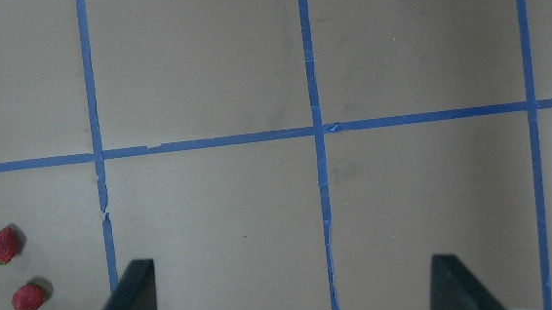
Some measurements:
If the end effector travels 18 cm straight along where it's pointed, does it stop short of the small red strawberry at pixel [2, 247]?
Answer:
yes
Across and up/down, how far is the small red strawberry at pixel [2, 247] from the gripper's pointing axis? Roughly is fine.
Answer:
left 28 cm; down 13 cm
